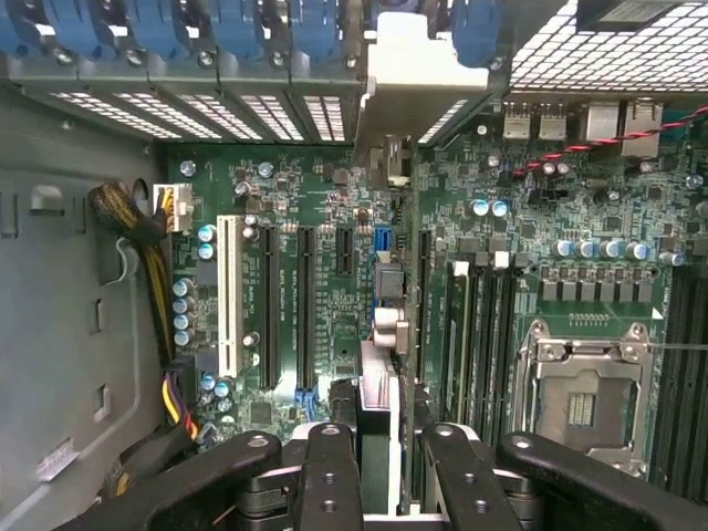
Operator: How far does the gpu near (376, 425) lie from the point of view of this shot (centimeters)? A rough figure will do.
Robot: 12 centimeters.
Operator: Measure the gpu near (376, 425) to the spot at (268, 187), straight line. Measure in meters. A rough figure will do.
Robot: 0.15 meters.
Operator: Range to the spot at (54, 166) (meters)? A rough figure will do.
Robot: 0.15 meters.
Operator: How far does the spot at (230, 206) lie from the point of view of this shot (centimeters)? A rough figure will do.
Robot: 23 centimeters.
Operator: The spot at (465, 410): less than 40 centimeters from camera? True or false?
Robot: True.
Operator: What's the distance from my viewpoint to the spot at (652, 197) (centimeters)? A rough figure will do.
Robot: 23 centimeters.
